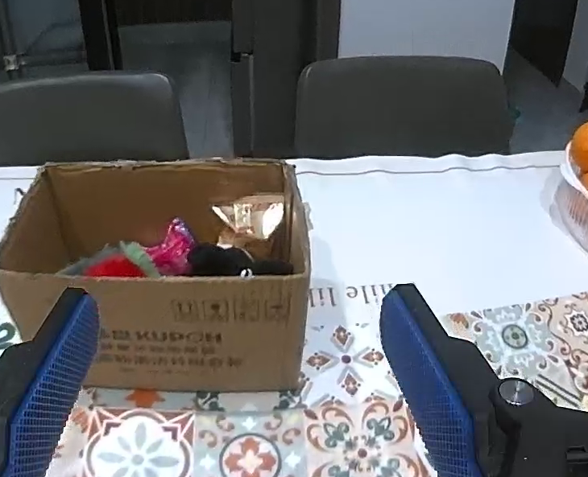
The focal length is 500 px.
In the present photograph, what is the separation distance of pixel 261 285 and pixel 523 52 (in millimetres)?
3396

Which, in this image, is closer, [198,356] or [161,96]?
[198,356]

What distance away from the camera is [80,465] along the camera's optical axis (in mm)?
357

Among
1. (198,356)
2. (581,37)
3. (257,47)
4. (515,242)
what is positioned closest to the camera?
(198,356)

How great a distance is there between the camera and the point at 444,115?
76.3cm

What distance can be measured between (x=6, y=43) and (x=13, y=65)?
0.09 m

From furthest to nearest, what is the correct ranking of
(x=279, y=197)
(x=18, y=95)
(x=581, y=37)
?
(x=581, y=37) → (x=18, y=95) → (x=279, y=197)

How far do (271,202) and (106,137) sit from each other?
0.36m

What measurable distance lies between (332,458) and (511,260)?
0.33m

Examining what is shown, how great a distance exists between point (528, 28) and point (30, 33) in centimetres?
297.4

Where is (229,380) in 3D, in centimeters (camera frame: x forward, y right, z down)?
(40.8, -5.1, 12.1)

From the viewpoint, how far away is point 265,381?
1.356ft

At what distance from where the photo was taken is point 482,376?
9.0 cm

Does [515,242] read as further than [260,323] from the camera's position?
Yes

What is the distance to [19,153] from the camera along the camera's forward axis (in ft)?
2.21

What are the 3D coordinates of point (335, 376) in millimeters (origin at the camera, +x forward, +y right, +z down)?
(447, 40, 128)

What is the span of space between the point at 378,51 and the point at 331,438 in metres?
1.31

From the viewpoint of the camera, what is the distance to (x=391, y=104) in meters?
0.74

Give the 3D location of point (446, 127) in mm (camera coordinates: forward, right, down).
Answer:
(767, 251, -173)

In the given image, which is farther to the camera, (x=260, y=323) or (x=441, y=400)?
(x=260, y=323)

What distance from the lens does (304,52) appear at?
1630mm

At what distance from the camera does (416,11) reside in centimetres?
137.1

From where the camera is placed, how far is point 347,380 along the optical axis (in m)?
0.45
